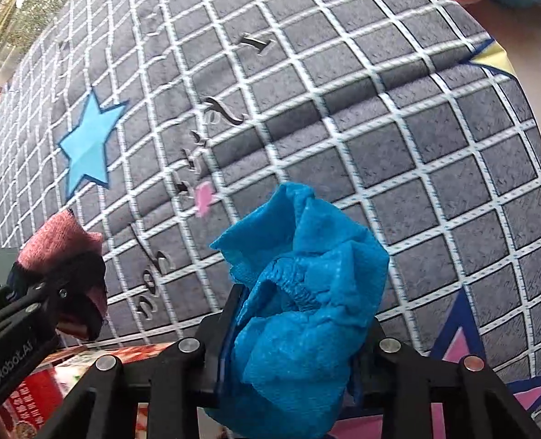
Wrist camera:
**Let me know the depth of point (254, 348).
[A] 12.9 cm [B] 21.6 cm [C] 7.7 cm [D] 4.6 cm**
C

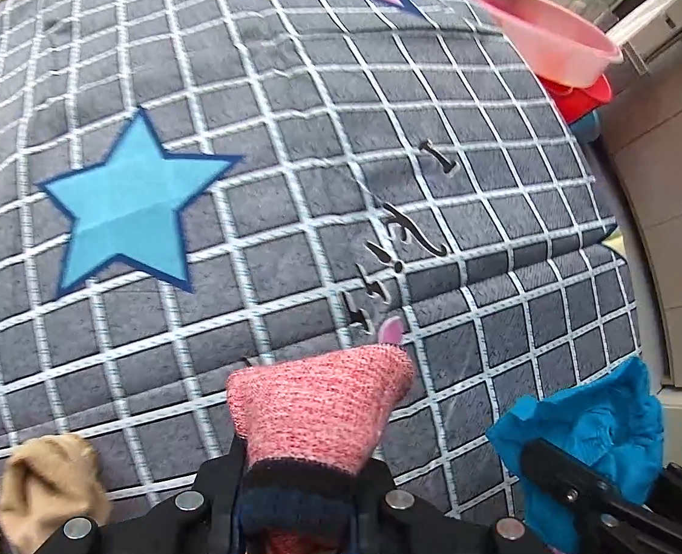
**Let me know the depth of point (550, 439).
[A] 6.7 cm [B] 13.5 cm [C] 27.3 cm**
B

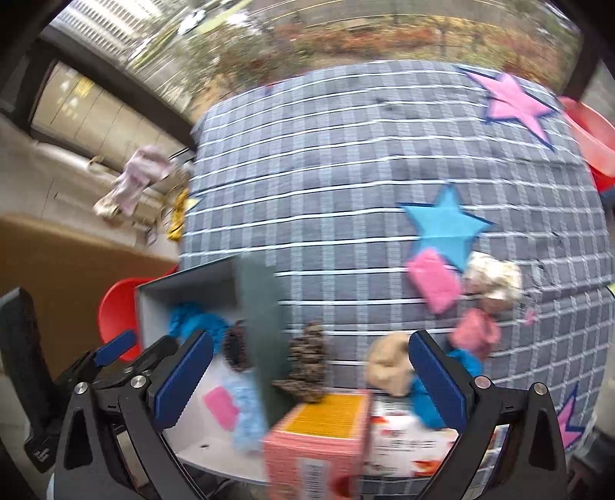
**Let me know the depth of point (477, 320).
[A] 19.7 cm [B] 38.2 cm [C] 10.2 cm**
A

